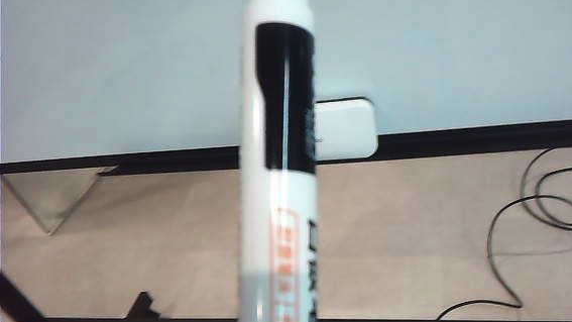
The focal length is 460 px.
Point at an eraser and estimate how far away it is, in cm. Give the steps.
Pixel: (345, 130)
Endpoints: (345, 98), (347, 158)
Size in pixels = √((347 − 345)² + (158 − 98)²) = 60 px
Real size ≈ 6.0 cm
Depth = focal length × real size / size in pixels = 460 × 6.0 / 60 = 46.0 cm
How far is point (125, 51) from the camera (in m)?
0.469
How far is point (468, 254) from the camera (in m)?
1.228
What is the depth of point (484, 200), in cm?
136.6
